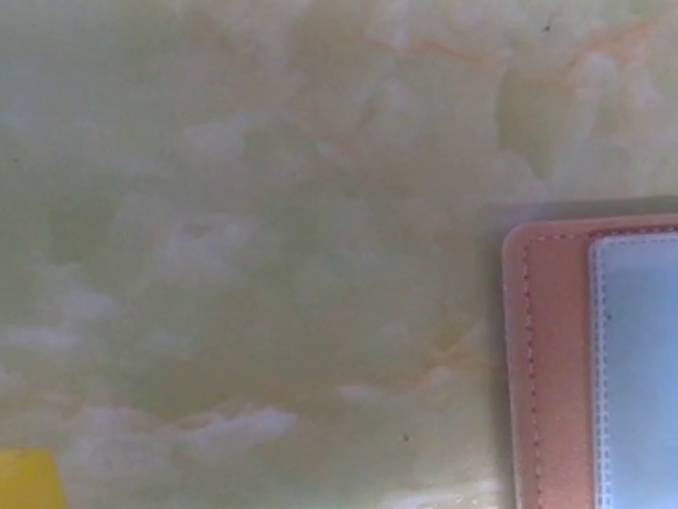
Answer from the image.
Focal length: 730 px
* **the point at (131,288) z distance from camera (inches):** 4.8
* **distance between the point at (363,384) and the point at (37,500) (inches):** 2.2
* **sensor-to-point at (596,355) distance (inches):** 5.2
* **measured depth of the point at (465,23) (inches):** 5.1
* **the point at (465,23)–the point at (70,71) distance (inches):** 2.7
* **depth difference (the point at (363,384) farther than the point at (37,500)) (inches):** 1.4
